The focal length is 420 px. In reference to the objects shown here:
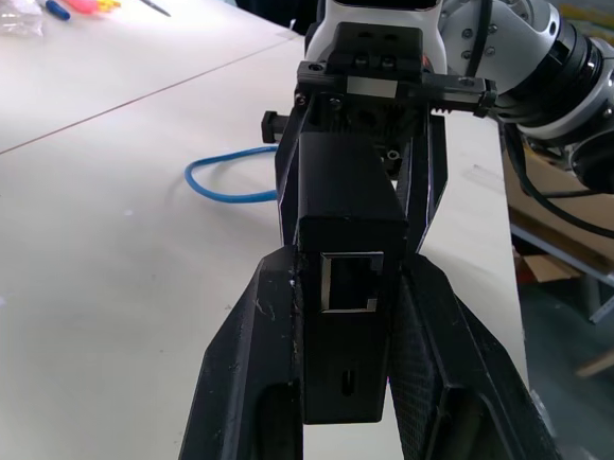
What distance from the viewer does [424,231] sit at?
0.120 meters

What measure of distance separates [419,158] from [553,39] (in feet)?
0.468

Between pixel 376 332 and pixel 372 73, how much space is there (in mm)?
91

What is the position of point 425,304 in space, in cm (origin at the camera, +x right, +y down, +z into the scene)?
(2.0, 1.3, 7.2)

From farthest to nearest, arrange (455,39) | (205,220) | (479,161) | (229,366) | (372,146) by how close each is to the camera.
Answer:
(479,161) > (205,220) > (455,39) > (372,146) > (229,366)

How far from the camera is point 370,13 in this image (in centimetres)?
15.0

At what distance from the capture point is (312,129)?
15.0 centimetres

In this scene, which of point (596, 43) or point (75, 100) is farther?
point (75, 100)

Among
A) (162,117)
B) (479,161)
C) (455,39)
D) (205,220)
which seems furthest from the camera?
(479,161)

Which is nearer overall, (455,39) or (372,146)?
(372,146)

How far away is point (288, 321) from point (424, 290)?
26mm

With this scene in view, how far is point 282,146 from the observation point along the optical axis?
0.152m

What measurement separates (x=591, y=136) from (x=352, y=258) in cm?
23.5

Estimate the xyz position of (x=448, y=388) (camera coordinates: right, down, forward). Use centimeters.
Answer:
(2.0, 2.3, 6.0)

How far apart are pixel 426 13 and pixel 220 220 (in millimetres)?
179

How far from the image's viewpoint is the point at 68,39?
1.343ft

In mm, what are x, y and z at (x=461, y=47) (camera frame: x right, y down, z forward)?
(78, -93, 210)

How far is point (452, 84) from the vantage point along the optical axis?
134mm

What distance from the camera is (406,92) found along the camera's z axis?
0.447ft

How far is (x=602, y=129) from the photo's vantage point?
23.8 cm

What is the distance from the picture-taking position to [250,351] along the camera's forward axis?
0.206 feet

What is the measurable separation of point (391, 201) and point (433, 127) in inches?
2.67
